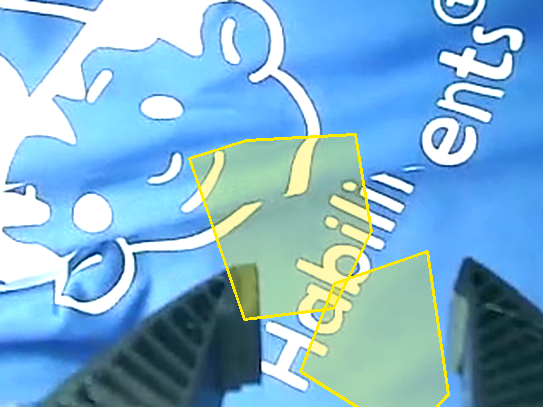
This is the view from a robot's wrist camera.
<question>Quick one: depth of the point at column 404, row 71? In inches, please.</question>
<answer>7.7 inches or so.</answer>
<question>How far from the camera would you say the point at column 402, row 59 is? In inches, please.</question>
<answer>The depth is 7.7 inches.</answer>
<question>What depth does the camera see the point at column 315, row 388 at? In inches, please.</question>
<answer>I'd estimate 9.3 inches.</answer>
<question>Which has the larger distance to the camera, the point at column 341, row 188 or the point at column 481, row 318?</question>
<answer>My answer is the point at column 341, row 188.</answer>
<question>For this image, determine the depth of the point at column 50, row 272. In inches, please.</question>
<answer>Roughly 8.9 inches.</answer>
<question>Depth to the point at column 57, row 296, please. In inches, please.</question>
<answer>Depth: 8.8 inches.</answer>
